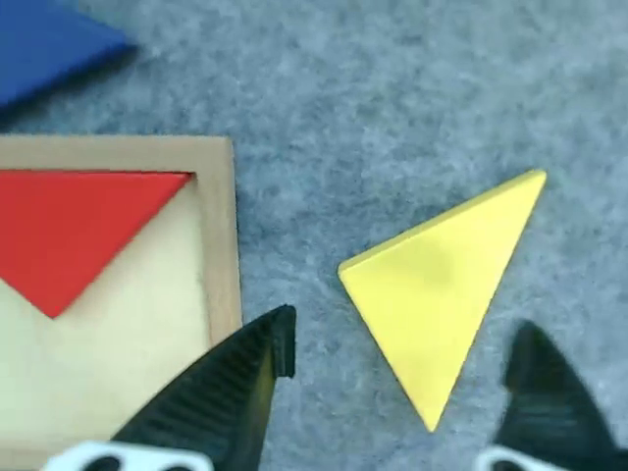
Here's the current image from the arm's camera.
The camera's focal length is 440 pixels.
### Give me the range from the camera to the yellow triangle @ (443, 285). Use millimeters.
141 mm

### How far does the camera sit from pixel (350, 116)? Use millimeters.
135 mm

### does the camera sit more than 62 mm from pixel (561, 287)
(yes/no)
Yes

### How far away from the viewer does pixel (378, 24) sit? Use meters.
0.13 m

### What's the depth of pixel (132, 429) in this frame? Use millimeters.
80 mm

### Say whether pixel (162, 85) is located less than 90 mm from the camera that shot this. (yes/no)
No

